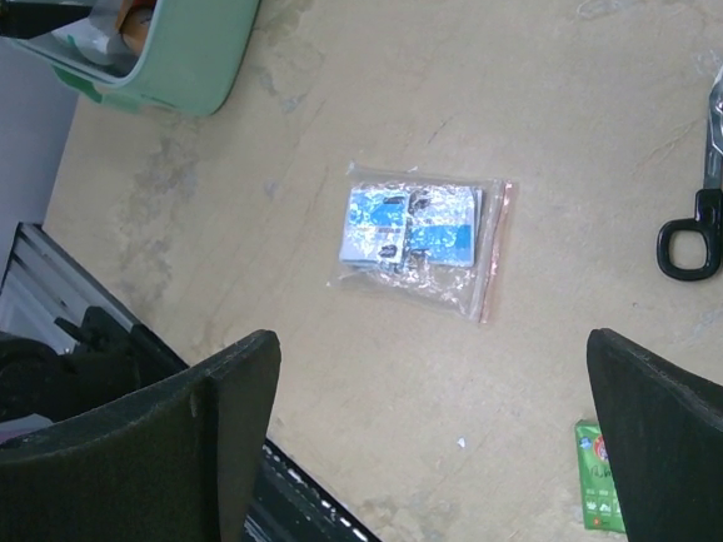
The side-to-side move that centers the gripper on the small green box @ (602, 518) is 9 cm right.
